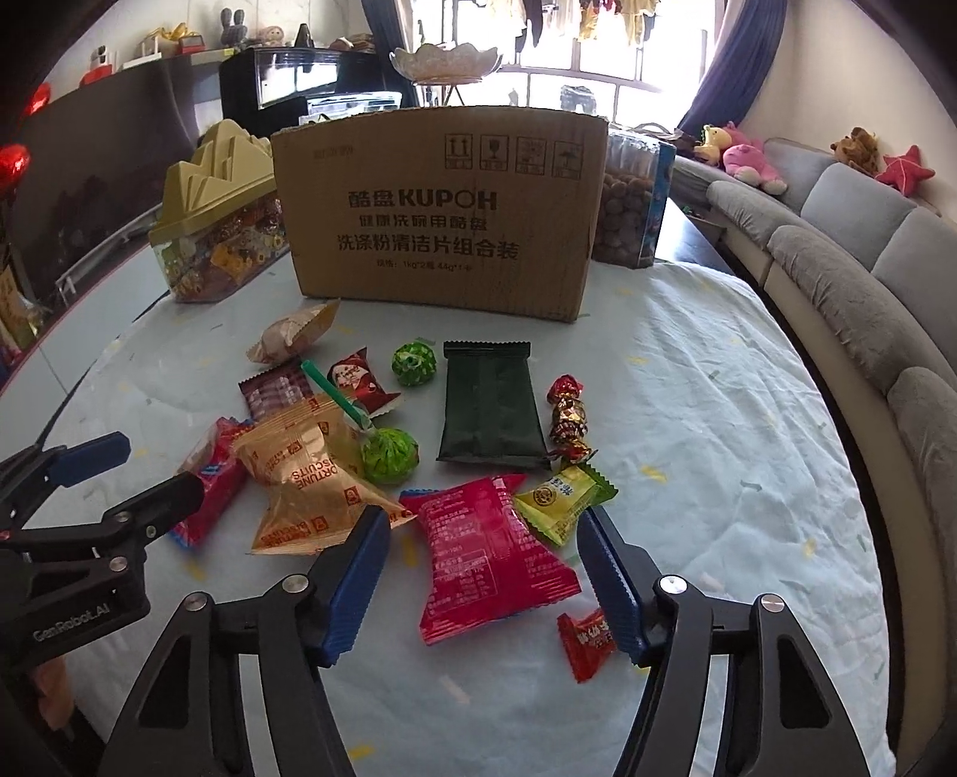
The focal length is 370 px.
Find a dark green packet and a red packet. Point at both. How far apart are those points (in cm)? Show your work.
Dark green packet: pixel (493, 424), depth: about 17.9 cm
Red packet: pixel (493, 570), depth: about 11.3 cm
Offset in the image plane: about 4.5 cm
Depth offset = 17.9 - 11.3 = 6.6 cm
Distance = sqrt(offset in the image plane^2 + depth offset^2) = sqrt(4.5^2 + 6.6^2) = 8.0 cm
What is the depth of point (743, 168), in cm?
130.9
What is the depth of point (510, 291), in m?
0.25
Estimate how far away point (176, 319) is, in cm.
27.8
